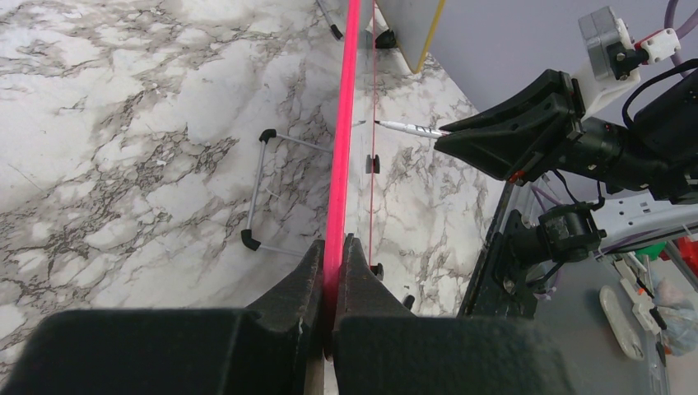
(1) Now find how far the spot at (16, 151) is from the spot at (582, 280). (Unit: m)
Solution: 0.938
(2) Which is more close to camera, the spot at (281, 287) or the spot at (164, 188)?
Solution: spot at (281, 287)
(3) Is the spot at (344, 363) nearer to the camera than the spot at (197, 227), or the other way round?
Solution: spot at (344, 363)
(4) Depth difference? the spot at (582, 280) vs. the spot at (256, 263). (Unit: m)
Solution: 0.401
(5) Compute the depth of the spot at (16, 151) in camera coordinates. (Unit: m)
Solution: 0.290
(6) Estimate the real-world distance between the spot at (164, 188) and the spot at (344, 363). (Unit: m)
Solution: 0.365
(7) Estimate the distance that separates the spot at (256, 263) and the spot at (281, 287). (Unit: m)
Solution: 0.290
